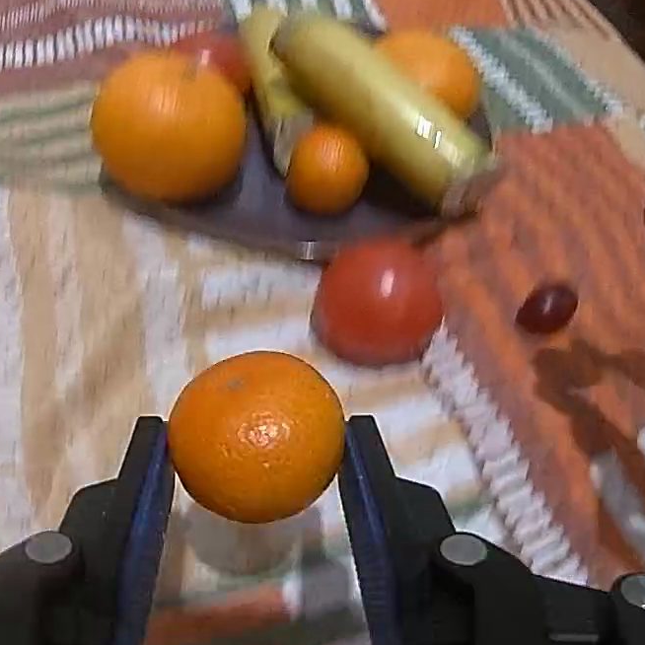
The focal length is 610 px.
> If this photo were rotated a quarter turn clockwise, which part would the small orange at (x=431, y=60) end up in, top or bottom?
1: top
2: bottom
2
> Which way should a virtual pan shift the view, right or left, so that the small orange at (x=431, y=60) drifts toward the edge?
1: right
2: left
2
